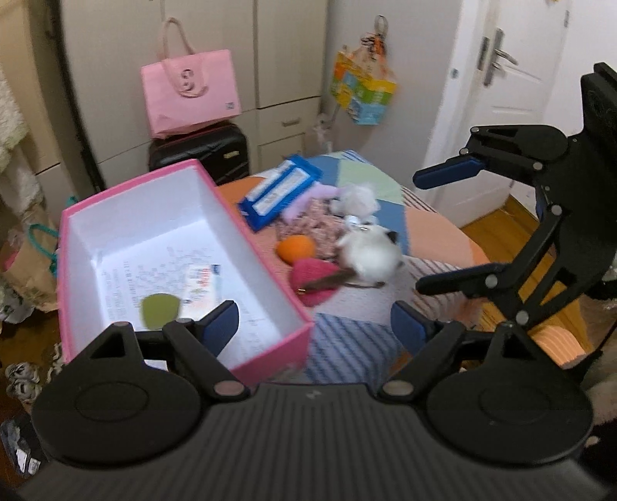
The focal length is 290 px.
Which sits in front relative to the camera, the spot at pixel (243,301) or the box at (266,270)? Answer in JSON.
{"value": "box at (266,270)"}
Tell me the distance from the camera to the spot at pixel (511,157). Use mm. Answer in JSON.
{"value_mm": 158}
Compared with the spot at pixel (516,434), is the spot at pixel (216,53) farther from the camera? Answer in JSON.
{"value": true}
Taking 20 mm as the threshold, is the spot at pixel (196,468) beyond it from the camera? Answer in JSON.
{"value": true}
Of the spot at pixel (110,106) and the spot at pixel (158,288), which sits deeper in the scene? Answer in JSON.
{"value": "spot at pixel (110,106)"}
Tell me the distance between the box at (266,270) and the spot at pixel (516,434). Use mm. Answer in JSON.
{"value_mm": 237}
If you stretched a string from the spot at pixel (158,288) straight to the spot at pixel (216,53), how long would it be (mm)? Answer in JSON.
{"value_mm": 858}
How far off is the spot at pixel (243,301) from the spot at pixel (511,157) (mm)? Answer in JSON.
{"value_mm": 315}
